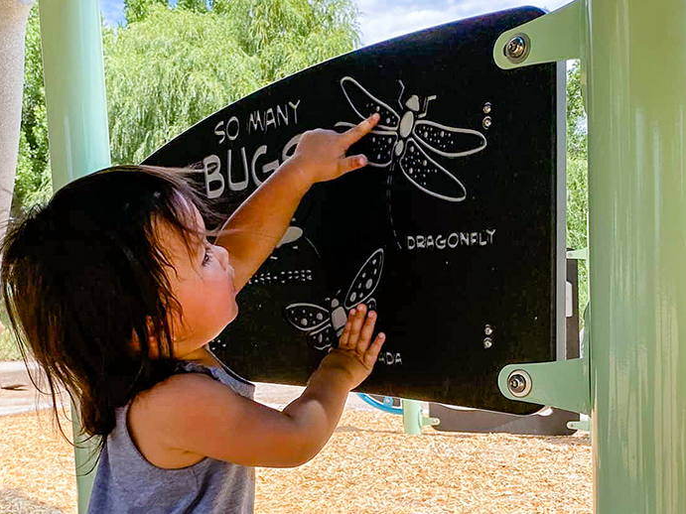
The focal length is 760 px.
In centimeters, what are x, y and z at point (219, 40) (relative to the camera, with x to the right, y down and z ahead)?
(-146, -257, 901)

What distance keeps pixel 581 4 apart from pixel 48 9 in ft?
2.91

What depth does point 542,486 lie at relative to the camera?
3.12 m

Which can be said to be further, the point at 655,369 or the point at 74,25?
the point at 74,25

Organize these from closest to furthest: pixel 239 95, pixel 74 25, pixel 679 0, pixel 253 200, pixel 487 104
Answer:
pixel 679 0
pixel 487 104
pixel 253 200
pixel 74 25
pixel 239 95

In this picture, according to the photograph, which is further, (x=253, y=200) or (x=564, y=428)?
(x=564, y=428)

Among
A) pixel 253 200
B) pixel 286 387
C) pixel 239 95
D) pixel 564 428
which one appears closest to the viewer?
pixel 253 200

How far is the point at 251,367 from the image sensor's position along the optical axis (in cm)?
113

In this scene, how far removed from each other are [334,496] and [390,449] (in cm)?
65

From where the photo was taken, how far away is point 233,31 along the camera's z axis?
936cm

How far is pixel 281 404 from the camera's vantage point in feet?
16.4

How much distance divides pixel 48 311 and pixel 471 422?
10.8 feet

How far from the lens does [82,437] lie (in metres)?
1.15

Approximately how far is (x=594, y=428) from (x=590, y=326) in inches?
3.0

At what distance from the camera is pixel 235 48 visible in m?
8.91

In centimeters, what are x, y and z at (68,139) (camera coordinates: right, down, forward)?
(-43, -19, 120)

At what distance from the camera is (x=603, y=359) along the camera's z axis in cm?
57

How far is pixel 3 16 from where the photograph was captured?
131cm

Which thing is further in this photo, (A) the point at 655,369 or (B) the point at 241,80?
(B) the point at 241,80

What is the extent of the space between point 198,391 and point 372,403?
315 cm

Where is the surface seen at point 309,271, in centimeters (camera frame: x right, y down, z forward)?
(-4, 2, 101)

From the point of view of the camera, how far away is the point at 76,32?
1.18 meters

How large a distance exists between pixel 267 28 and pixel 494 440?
22.4 feet
